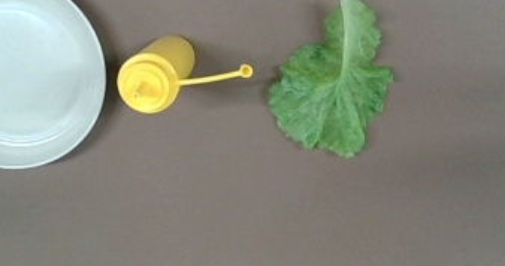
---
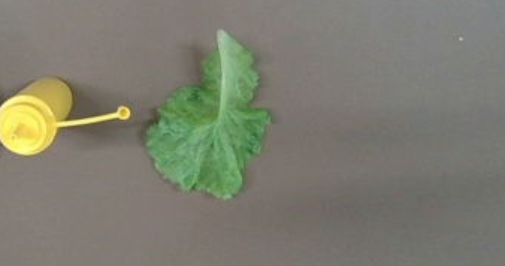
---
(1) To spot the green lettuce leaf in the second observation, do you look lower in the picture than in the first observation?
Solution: yes
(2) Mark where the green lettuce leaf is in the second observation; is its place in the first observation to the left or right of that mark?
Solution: right
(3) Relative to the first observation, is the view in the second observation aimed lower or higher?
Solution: higher
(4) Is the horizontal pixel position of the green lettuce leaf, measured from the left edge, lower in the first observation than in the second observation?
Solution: no
